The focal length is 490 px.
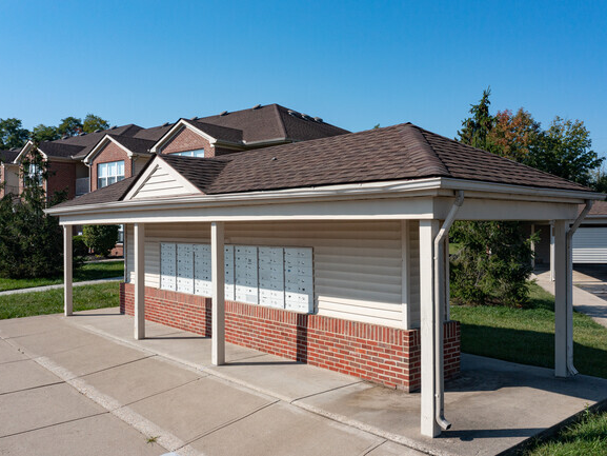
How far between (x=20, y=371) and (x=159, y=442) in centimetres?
435

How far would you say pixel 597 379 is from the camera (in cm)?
735

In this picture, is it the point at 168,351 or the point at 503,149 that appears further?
the point at 503,149

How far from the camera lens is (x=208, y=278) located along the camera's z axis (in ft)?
35.0

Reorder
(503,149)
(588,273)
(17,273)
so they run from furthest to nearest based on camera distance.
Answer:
(588,273) > (17,273) > (503,149)

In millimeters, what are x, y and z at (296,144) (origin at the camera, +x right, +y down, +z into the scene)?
(-155, -1755, 10338)

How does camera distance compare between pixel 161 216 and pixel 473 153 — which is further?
pixel 161 216

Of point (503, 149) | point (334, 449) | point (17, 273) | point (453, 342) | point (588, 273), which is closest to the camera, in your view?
point (334, 449)

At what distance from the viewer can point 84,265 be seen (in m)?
24.6

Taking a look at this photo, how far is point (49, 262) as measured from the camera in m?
21.1

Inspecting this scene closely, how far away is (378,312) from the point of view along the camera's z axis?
7265 millimetres

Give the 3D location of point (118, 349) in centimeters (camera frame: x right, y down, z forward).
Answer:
(-365, 238, 968)

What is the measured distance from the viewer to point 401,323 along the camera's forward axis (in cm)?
695

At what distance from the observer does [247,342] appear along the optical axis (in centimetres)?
946

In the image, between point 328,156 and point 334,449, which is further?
point 328,156

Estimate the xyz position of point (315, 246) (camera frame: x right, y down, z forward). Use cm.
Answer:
(20, 32, 824)

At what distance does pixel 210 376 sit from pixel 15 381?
123 inches

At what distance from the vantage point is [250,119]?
27.7 metres

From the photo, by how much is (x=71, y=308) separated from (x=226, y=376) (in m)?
7.71

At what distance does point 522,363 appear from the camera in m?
8.49

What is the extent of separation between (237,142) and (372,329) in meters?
18.4

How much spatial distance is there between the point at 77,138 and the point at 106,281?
88.3ft

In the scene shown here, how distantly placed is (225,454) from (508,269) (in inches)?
467
